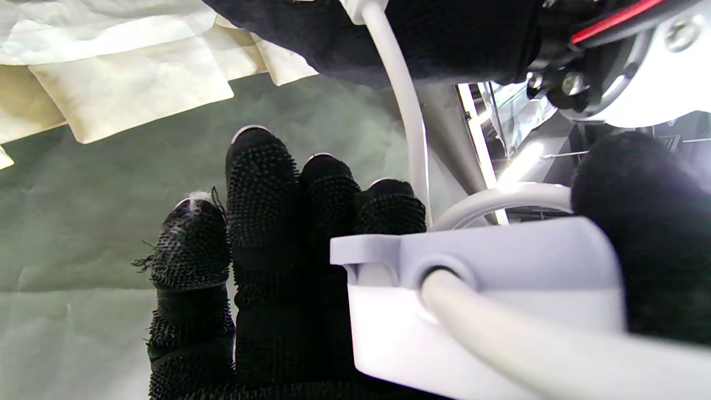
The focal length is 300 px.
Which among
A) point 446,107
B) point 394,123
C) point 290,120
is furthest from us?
point 446,107

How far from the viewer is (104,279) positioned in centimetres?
51.9

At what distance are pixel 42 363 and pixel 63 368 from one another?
0.097 ft

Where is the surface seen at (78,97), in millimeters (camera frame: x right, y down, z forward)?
(-482, -191, 534)

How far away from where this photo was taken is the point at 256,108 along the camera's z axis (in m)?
0.728

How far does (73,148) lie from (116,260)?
0.208 m

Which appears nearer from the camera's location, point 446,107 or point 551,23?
point 551,23

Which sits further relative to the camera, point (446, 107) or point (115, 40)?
point (446, 107)

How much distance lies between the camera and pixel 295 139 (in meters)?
0.779

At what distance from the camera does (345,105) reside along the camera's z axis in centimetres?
91.6

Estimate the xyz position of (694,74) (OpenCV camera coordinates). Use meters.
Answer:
(0.135, -0.051, 0.115)

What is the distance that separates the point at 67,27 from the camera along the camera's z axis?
53.6cm

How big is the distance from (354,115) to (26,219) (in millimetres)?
762

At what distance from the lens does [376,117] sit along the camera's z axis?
1.003 meters

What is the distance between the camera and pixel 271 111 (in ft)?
2.468

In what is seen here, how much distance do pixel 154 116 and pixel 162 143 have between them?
0.183 ft

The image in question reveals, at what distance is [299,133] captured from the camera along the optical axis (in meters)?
0.790

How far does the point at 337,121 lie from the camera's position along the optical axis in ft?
2.900

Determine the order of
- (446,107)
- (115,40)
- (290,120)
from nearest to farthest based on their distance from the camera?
(115,40), (290,120), (446,107)

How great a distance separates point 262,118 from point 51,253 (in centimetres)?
46.8

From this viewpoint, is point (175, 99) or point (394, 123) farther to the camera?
point (394, 123)

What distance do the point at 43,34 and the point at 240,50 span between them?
0.353m

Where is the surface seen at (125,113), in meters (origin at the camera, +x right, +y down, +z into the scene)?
(-0.422, -0.174, 0.572)
